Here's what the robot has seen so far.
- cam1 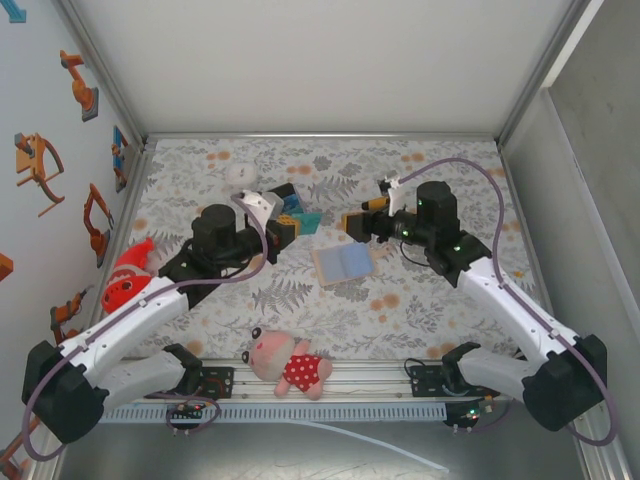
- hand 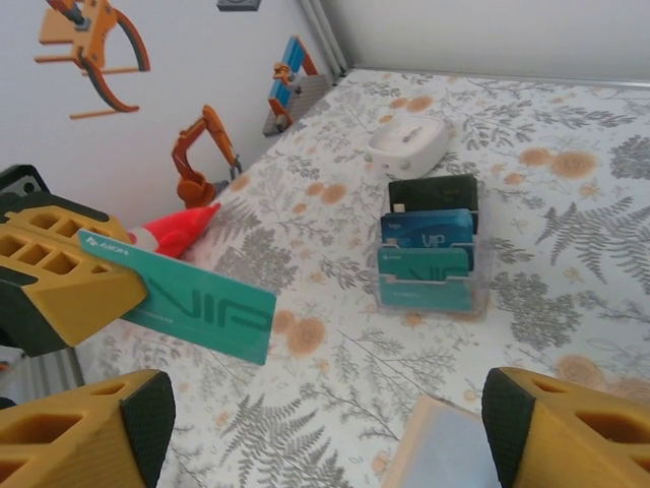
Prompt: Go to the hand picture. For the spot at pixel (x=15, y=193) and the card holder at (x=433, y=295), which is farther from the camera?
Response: The farther one is the card holder at (x=433, y=295).

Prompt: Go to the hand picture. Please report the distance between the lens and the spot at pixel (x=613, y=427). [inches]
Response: Estimated at 2.8 in.

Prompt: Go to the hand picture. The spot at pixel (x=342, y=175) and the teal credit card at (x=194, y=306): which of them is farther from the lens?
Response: The spot at pixel (x=342, y=175) is farther.

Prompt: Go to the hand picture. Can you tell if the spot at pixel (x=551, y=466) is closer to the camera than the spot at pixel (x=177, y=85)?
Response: yes

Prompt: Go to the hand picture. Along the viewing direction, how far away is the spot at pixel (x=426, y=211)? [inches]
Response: Close to 15.4 in.

